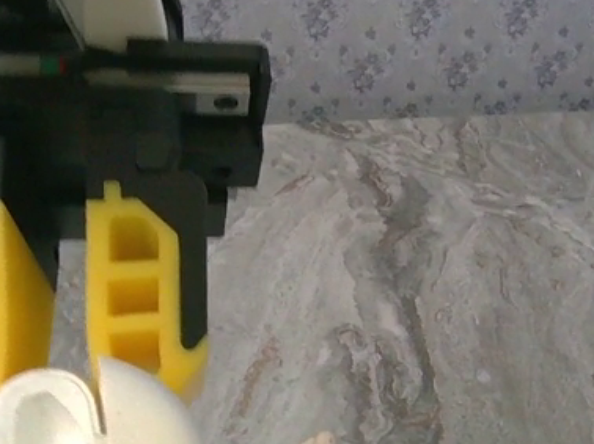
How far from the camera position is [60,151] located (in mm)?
155

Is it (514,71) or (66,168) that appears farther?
(514,71)

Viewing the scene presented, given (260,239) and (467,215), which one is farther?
(467,215)

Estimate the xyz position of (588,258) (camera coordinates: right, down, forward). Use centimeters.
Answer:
(25.7, 3.2, 53.4)

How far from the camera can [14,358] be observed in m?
0.13

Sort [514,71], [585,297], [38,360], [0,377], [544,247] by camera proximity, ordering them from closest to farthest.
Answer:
1. [0,377]
2. [38,360]
3. [585,297]
4. [544,247]
5. [514,71]

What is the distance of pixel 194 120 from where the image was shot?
0.16 m

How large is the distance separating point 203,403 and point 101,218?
29.8 centimetres

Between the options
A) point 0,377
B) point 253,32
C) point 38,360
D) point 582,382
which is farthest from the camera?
point 253,32

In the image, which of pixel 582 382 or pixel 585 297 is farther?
pixel 585 297

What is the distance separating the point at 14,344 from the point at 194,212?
1.92 inches

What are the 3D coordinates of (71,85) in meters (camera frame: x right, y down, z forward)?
(-0.052, -0.032, 0.145)

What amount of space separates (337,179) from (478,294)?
18.9 cm

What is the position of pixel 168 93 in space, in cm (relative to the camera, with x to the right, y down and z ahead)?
(-3.1, -3.1, 15.0)

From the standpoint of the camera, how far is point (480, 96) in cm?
75.6

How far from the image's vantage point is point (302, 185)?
1.975 ft

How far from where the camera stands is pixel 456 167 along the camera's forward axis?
0.64 m

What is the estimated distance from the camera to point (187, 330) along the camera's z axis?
0.444 ft

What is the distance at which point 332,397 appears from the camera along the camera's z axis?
0.41m

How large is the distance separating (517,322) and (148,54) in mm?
401

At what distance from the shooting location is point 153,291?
0.14m

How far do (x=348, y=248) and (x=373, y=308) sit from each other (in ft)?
0.24

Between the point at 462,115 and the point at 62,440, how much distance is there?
676 mm
